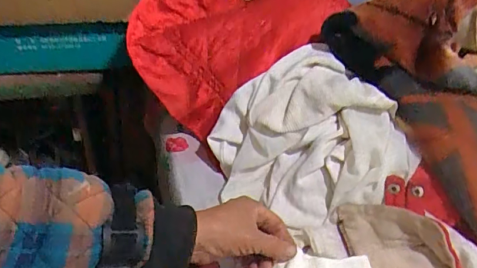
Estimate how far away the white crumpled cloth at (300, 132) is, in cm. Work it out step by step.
Endpoints: (221, 200), (372, 85)
Physical size ≈ 24.6 cm
Size in the image = sqrt((372 - 221)^2 + (200 - 85)^2) = 190 px
Focal length ≈ 430 px
Depth = focal length * physical size / size in the image = 430 * 24.6 / 190 = 55.7 cm
